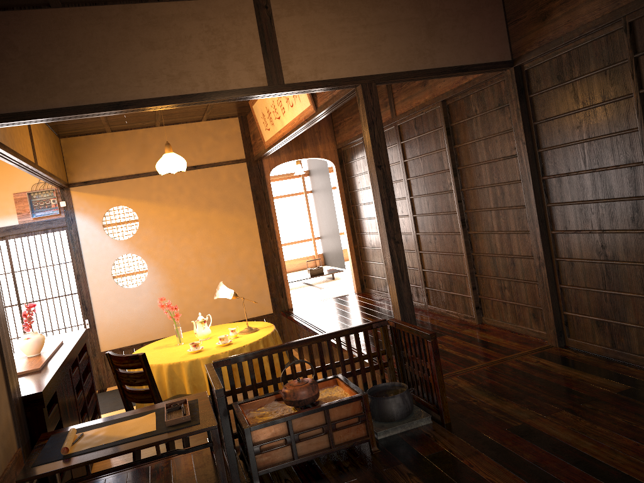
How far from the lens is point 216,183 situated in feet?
23.4

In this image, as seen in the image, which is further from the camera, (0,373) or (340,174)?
(340,174)

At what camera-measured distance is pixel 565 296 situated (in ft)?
12.8

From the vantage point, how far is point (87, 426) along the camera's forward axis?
2.95m

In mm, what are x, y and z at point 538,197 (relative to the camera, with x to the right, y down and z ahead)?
(1528, -199, 3932)

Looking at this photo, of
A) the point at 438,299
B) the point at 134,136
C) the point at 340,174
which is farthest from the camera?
the point at 340,174

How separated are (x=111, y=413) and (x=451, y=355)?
3.58m

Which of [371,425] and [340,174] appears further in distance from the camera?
[340,174]

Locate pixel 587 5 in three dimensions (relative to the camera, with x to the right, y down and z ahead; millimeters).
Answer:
(1527, -1261, 3203)

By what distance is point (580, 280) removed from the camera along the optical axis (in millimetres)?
3739

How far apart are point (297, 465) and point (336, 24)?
2594 mm

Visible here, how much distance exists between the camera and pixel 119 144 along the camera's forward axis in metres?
6.80

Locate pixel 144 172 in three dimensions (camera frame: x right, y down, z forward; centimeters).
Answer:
(-218, -65, 688)

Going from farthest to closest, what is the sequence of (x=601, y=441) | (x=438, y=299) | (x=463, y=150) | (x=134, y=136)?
(x=134, y=136) > (x=438, y=299) > (x=463, y=150) > (x=601, y=441)

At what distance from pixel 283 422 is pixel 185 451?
1.58ft

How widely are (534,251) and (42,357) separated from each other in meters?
3.61

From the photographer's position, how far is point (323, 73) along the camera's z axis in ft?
11.4

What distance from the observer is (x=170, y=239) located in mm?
6957

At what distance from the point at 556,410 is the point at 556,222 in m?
1.41

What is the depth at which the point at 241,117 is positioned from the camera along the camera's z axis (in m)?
7.23

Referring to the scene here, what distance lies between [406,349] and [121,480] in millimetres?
1758

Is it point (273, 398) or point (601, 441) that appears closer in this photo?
point (601, 441)

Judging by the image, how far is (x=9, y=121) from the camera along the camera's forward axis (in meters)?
2.97
